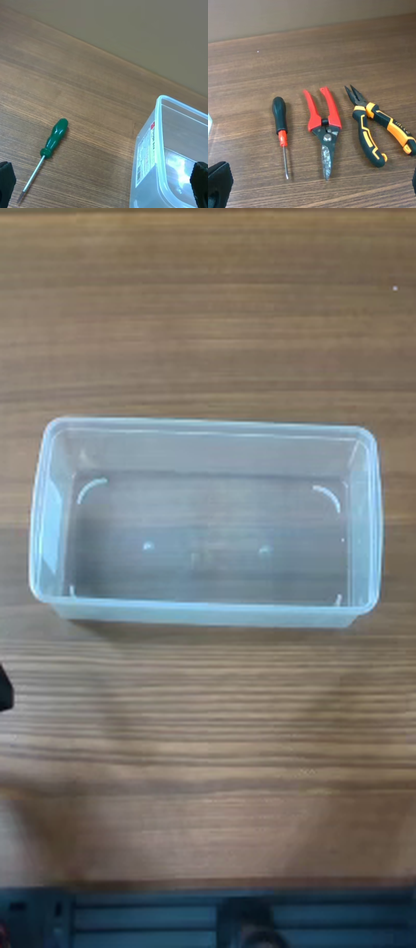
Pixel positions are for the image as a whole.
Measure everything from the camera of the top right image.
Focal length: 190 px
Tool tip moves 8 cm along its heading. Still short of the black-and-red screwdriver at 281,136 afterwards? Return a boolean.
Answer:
True
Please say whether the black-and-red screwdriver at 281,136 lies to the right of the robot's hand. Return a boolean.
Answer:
False
